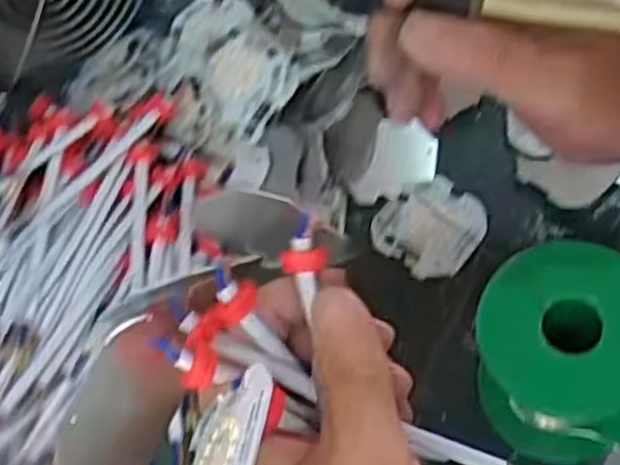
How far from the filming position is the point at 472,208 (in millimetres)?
405

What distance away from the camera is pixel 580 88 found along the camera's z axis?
27.8 cm

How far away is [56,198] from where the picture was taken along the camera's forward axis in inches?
15.80

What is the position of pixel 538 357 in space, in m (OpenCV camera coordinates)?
(0.083, 0.046, 0.303)

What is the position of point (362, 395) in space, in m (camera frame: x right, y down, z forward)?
(0.014, 0.044, 0.229)

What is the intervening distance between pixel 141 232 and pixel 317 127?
9.6cm

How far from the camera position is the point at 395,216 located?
40.5 cm

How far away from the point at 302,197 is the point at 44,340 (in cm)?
13.2

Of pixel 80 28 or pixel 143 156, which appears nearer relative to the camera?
pixel 143 156

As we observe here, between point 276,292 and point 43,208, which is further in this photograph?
point 43,208

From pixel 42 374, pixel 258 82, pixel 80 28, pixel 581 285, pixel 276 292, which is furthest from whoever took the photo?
pixel 80 28

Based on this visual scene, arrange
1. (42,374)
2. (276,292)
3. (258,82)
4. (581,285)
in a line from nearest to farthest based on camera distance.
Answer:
1. (276,292)
2. (581,285)
3. (42,374)
4. (258,82)

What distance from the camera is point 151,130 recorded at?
413 mm

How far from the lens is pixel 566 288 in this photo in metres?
0.31

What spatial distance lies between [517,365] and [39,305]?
0.21 m

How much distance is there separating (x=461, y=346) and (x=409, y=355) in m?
0.02

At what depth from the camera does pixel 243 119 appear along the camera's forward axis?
0.41 meters

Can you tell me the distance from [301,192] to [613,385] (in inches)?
6.86

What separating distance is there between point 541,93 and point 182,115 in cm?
19.6

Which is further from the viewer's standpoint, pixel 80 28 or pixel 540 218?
pixel 80 28

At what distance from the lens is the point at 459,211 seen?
40.6 centimetres

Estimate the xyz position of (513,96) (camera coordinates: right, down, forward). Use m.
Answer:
(0.069, -0.046, 0.281)

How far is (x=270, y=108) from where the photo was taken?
0.41m
